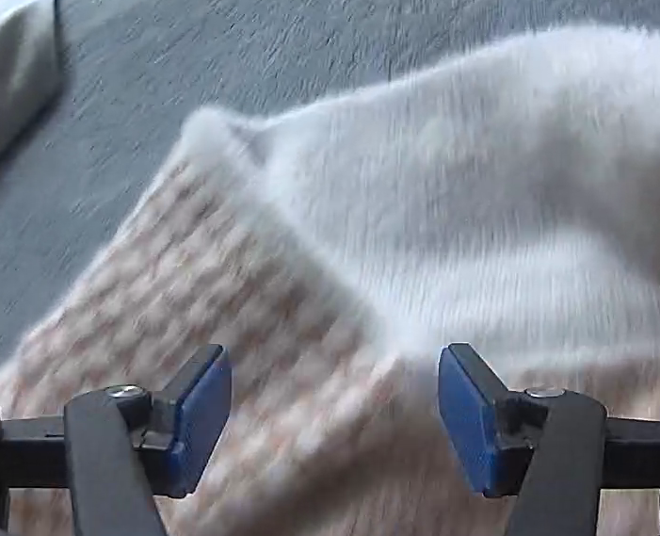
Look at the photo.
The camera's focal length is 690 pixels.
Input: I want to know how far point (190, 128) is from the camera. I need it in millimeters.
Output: 252mm
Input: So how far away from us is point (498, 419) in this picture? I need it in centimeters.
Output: 9.4cm
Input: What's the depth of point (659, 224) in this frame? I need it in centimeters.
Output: 15.2cm
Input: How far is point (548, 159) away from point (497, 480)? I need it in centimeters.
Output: 11.5cm
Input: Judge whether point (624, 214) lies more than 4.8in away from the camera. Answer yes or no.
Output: Yes
